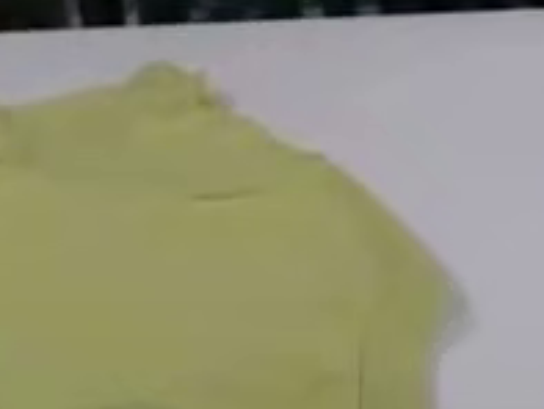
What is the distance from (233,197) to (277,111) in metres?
0.10

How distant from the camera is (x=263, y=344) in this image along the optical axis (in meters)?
0.32

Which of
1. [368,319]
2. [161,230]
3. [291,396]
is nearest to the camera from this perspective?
[291,396]

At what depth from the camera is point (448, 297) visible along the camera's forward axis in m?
0.34

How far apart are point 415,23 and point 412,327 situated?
321 mm

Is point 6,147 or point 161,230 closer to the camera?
point 161,230

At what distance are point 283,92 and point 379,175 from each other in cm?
10.7

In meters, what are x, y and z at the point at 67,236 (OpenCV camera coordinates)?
(-0.086, 0.014, 0.380)

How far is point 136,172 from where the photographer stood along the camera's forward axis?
429 mm

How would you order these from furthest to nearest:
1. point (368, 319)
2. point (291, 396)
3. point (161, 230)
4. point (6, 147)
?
1. point (6, 147)
2. point (161, 230)
3. point (368, 319)
4. point (291, 396)

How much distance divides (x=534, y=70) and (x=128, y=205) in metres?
0.26

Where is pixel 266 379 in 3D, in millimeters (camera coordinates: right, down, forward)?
(-2, 58, 299)

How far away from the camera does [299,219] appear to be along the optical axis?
38.7cm

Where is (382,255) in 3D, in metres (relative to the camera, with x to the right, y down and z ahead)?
(0.042, 0.021, 0.363)

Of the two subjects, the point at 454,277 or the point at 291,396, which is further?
the point at 454,277

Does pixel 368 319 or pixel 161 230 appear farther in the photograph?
pixel 161 230

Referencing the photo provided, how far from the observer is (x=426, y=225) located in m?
0.39

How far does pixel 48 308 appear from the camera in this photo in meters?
0.34

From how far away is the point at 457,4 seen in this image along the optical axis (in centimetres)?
132.3

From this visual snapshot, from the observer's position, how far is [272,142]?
0.45m

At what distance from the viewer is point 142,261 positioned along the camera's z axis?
0.36m

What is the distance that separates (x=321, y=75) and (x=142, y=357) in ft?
0.87

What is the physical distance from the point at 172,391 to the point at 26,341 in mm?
62
